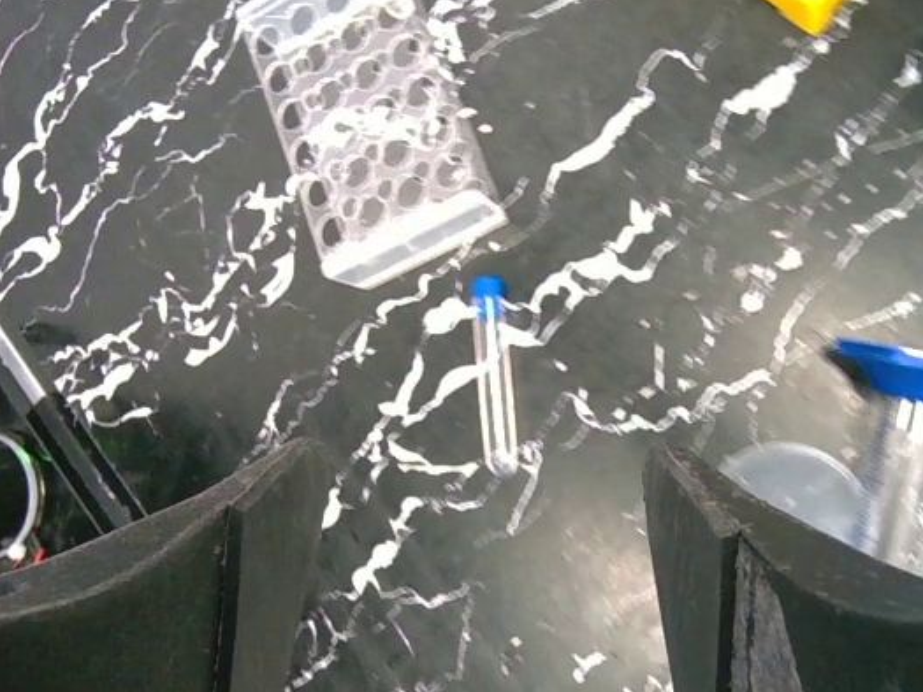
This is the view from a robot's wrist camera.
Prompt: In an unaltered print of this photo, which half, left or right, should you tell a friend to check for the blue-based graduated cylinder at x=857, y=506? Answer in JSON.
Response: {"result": "right"}

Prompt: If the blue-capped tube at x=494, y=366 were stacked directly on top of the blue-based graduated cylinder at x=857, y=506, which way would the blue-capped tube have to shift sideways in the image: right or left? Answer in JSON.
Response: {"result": "right"}

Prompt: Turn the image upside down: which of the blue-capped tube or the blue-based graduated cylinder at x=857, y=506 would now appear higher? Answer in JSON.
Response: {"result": "the blue-based graduated cylinder"}

